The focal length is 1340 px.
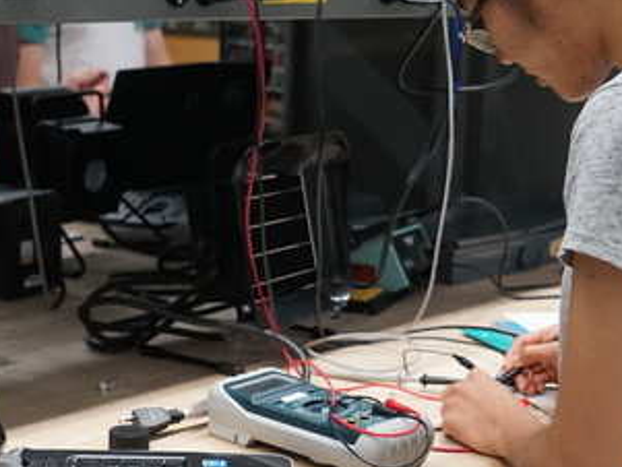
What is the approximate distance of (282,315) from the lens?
5.99 feet

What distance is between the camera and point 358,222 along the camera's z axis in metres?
2.02

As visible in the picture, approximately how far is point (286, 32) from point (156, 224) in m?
0.41

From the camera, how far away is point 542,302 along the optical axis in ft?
6.69

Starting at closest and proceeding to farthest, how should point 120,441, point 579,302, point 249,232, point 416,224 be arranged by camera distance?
point 579,302
point 120,441
point 249,232
point 416,224

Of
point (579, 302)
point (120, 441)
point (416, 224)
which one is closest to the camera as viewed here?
point (579, 302)

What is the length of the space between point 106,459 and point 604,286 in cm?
50

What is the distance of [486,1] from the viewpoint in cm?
123

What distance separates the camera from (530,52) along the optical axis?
48.7 inches

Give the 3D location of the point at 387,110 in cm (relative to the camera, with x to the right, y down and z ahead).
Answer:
(12, -20, 217)

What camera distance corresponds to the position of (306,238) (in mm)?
1793

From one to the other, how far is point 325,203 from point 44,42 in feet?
6.83

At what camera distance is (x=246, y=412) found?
1.36m

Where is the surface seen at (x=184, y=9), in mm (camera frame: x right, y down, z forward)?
(-137, -243, 1476)

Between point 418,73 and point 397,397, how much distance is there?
81cm

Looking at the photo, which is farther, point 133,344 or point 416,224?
point 416,224

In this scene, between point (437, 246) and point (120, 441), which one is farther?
point (437, 246)

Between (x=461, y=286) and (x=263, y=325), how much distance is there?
471 mm

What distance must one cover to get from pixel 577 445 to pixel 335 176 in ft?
2.66

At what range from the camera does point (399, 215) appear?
2.04 m

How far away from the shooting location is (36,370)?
64.7 inches

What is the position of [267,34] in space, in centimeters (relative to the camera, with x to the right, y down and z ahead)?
(-7, -33, 226)

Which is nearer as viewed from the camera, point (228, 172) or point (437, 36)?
point (228, 172)
